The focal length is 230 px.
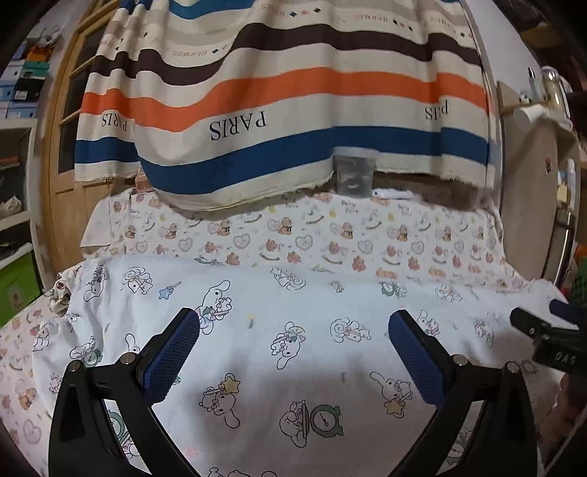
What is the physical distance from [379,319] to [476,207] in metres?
0.511

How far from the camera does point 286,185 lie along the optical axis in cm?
42.8

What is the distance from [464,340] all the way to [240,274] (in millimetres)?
304

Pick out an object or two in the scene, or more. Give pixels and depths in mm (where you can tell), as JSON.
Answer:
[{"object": "wooden door", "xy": [66, 147]}, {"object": "clear plastic cup", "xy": [354, 173]}, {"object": "teddy-bear print cloth", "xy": [294, 235], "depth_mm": 455}]

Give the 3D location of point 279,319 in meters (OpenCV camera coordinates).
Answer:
(-0.015, 0.085, 0.248)

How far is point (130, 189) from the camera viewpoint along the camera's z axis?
1.568 ft

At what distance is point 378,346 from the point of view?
22.3 centimetres

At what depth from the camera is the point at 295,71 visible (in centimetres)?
35.5

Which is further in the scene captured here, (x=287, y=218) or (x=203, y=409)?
(x=287, y=218)

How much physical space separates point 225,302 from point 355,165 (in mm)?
366

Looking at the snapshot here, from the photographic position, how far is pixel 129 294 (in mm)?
202

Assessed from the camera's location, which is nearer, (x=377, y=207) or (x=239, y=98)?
(x=239, y=98)

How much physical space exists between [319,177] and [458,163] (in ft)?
1.031

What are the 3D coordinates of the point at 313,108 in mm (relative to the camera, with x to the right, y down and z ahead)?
(41, -269, 385)

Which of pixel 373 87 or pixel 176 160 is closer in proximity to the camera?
pixel 176 160

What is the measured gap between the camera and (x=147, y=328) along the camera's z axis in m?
0.191

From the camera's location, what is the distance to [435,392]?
0.179 ft

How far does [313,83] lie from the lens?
36.6 cm
